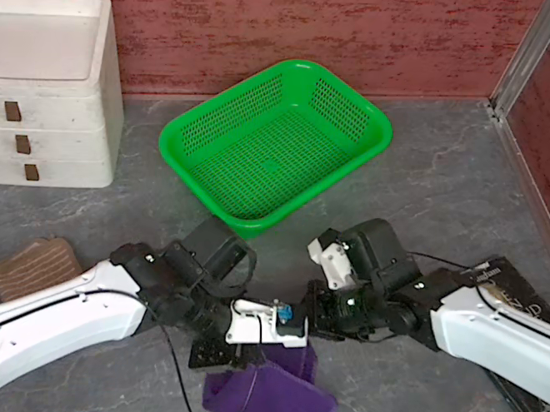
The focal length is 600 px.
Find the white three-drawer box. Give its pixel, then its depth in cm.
(27, 86), 90.3 cm
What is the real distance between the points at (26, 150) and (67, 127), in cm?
9.1
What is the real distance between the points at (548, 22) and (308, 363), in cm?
76.4
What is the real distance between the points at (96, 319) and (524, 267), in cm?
78.8
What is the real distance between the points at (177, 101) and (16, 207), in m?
0.386
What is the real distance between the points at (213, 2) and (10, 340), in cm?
76.8
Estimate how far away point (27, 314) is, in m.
0.500
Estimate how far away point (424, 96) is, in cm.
126.9
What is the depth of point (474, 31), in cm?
114.1
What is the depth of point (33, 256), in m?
0.975
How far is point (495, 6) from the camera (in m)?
1.101
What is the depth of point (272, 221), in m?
0.940
